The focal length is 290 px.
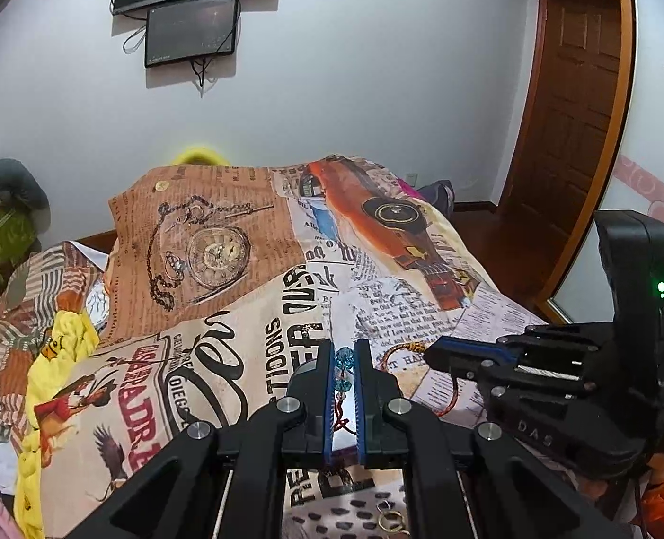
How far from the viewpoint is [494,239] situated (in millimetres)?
1769

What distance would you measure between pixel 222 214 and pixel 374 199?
376 millimetres

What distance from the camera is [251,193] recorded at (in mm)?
641

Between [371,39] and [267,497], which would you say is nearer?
[267,497]

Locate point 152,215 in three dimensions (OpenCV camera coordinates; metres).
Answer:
(-0.356, -0.108, 0.491)

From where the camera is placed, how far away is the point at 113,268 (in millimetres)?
486

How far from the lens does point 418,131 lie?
1.518m

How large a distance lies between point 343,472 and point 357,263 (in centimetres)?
33.2

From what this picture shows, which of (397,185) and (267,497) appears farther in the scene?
(397,185)

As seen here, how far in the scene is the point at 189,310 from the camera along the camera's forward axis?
457 millimetres

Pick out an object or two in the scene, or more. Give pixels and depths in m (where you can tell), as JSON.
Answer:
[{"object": "bedspread", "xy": [203, 350], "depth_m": 0.294}, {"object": "blue bead strand", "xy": [343, 368]}]

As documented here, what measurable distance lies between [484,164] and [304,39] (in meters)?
1.524

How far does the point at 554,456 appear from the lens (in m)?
0.071

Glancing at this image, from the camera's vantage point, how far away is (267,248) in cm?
51.6

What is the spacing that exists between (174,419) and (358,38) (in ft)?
5.114

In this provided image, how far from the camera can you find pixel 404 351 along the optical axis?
30.3 cm

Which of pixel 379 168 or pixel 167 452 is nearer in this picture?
pixel 167 452

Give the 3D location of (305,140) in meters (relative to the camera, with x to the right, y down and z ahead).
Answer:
(-0.137, -0.646, 1.355)
